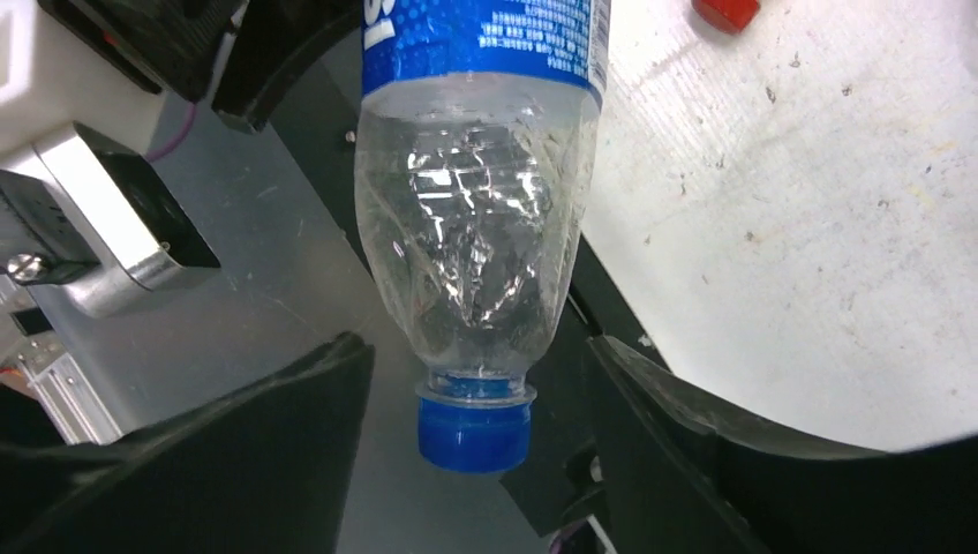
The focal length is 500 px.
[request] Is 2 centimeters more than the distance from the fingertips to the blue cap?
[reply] Nope
